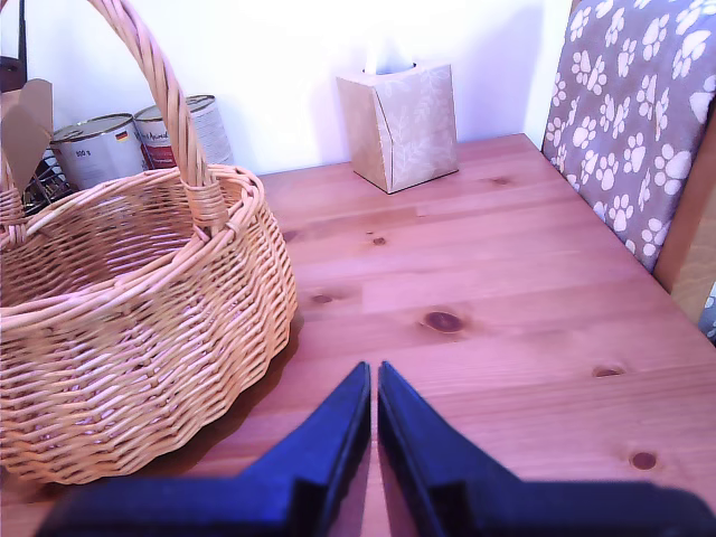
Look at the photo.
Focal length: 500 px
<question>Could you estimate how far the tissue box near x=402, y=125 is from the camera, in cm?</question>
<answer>56.0 cm</answer>
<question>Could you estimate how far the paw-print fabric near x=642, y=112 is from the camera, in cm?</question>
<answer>40.1 cm</answer>
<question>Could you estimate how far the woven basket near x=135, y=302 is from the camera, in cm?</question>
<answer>24.0 cm</answer>
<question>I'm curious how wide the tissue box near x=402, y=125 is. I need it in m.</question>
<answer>0.135 m</answer>
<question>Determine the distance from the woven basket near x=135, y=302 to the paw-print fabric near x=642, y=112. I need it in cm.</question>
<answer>39.0 cm</answer>
